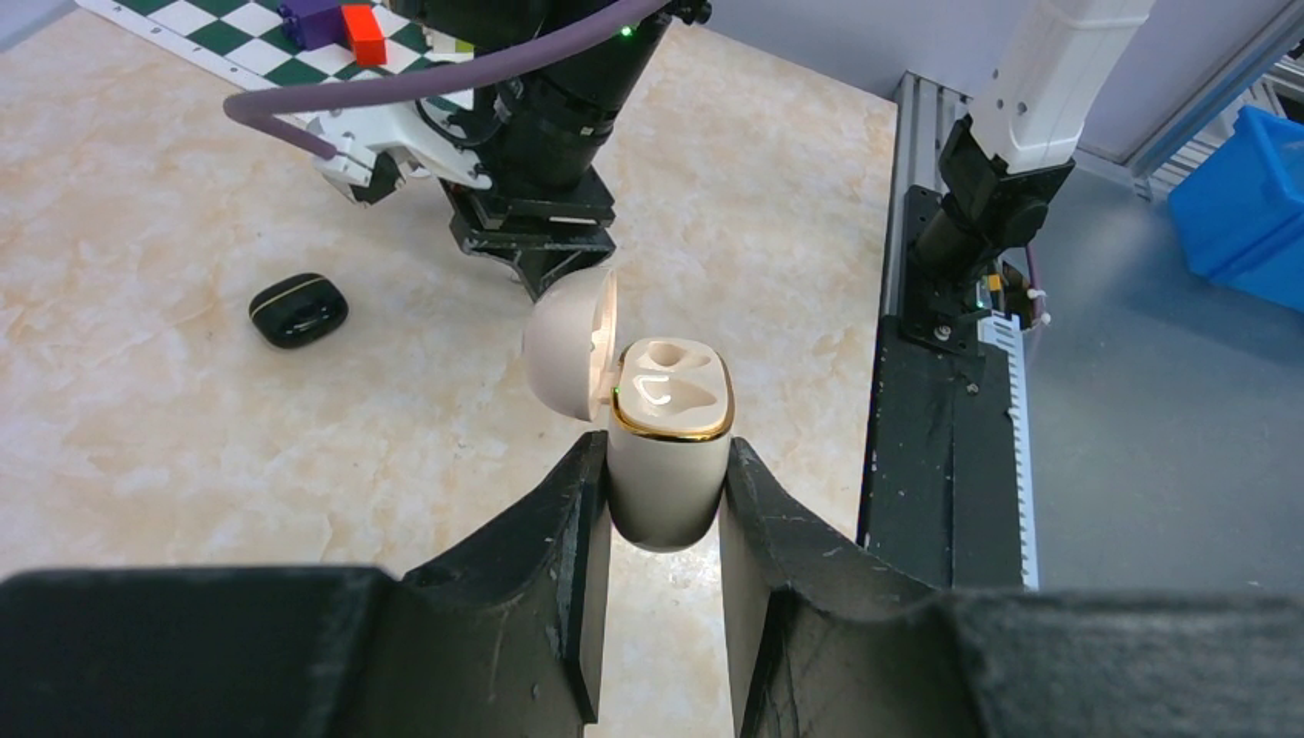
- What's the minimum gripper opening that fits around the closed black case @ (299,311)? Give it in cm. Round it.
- 5 cm
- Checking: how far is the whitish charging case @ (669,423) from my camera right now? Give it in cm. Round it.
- 11 cm
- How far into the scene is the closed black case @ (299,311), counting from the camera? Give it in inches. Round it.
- 16 in
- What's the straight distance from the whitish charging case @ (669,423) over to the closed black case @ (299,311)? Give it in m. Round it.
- 0.38 m
